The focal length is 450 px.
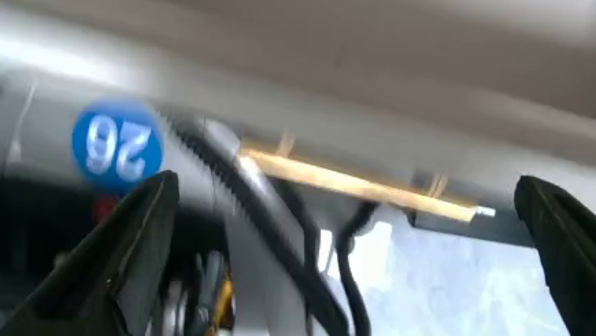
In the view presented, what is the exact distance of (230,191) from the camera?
1.555 ft

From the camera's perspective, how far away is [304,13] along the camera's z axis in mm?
324

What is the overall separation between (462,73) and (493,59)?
0.078 feet

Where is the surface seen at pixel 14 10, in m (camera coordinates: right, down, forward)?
(-0.109, -0.060, 0.180)

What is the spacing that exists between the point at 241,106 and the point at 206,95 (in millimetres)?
14

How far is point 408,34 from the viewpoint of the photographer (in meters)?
0.323

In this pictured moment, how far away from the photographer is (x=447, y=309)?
2.535 feet

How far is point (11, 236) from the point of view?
0.518 metres

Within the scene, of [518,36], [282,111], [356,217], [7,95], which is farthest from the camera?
[356,217]

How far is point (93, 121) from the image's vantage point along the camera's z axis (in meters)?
0.465

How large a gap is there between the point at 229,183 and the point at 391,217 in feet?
1.168

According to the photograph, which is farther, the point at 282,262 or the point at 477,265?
the point at 477,265

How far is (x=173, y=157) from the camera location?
0.476m

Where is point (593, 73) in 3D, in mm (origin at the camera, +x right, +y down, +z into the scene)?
(210, -67, 312)

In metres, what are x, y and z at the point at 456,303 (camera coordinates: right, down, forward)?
(0.281, 0.240, 0.768)

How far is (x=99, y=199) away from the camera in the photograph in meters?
0.501

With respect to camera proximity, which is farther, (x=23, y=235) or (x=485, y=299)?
(x=485, y=299)

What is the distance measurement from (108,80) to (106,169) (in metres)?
0.333

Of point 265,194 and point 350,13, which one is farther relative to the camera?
point 265,194

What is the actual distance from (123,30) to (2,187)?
1.358 feet

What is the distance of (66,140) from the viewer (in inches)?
19.00

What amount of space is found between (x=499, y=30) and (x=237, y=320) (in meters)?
0.409

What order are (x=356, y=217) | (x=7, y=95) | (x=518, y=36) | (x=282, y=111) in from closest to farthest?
(x=282, y=111)
(x=518, y=36)
(x=7, y=95)
(x=356, y=217)
